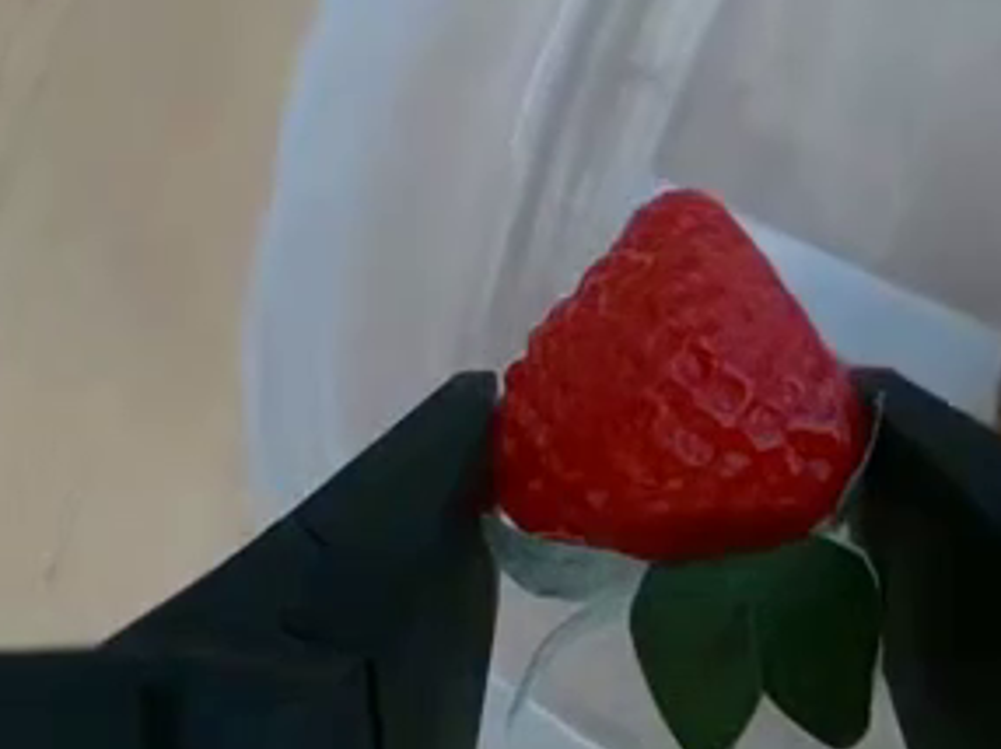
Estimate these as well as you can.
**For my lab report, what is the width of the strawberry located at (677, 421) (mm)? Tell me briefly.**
Best guess: 26 millimetres.

